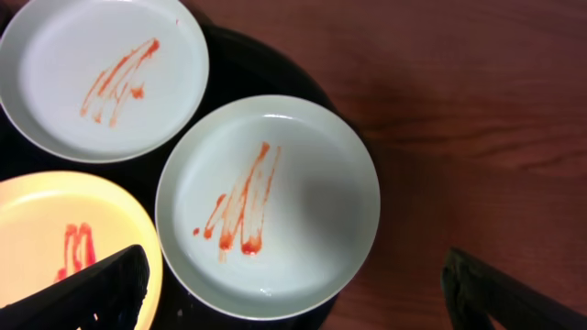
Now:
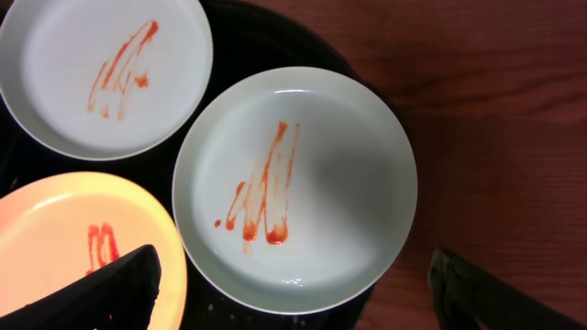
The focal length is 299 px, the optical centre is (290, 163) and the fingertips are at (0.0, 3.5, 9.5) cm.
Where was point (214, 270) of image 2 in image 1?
[189, 276]
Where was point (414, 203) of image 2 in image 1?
[375, 227]
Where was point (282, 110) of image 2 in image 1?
[267, 132]
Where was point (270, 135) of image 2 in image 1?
[253, 153]
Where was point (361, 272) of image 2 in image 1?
[324, 285]
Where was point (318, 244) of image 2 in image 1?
[288, 257]
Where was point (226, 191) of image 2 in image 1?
[207, 201]
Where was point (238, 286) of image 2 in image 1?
[210, 291]
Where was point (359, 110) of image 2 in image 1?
[334, 140]
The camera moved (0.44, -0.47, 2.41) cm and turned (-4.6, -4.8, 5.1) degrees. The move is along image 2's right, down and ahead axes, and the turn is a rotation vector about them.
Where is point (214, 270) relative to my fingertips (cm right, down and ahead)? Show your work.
Same point in image 1: (189, 276)
Lens distortion: small
With the camera's turn undone = (189, 276) rotated by (4.6, 4.8, -5.1) degrees = (227, 254)
Disparity in y = 254 - 270 = -16 px
Pixels from centre = 254 - 163 = 91 px
Depth = (focal length * move down - pixels from centre * move ahead) / disparity = (299 * (-0.47) - 91 * 2.41) / (-16) = (-140.53 - 219.31) / (-16) = -359.84 / (-16) = 22.5 cm
Right of the camera = (x - centre x) * depth / focal length = (214 - 290) * 22.5 / 299 = -5.7 cm
Down from the camera = (y - centre y) * depth / focal length = (270 - 163) * 22.5 / 299 = 8.1 cm
From the fingertips = (right, down, depth) - fingertips = (-5.7, 8.1, 22.5) - (0.0, 3.5, 9.5) = (-5.7, 4.6, 13.0) cm
Between the fingers? no
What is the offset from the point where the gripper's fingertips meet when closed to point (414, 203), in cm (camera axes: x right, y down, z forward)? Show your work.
Same point in image 1: (375, 227)
Lens distortion: small
With the camera's turn undone = (375, 227) rotated by (4.6, 4.8, -5.1) degrees = (406, 195)
Disparity in x = 406 - 414 = -8 px, too small to triangulate
Depth by eye ≈ 20.4 cm
Right of the camera = (x - centre x) * depth / focal length = (414 - 290) * 20.4 / 299 = 8.5 cm
Down from the camera = (y - centre y) * depth / focal length = (203 - 163) * 20.4 / 299 = 2.7 cm
From the fingertips = (right, down, depth) - fingertips = (8.5, 2.7, 20.4) - (0.0, 3.5, 9.5) = (8.5, -0.8, 10.9) cm
Between the fingers? no
